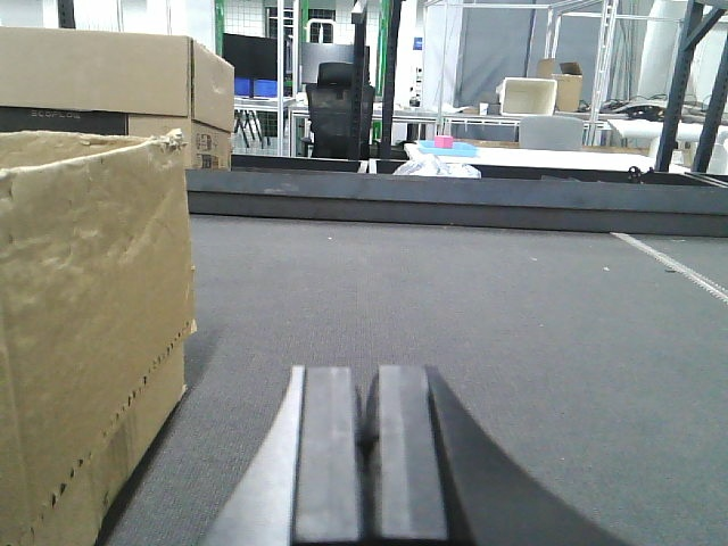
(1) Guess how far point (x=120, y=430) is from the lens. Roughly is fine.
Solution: 30 cm.
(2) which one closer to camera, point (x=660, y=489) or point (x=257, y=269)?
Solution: Point (x=660, y=489).
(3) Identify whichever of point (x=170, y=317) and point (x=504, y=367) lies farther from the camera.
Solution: Point (x=504, y=367).
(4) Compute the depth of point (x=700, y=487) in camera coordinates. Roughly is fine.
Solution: 36 cm.
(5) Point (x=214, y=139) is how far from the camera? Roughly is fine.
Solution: 107 cm.
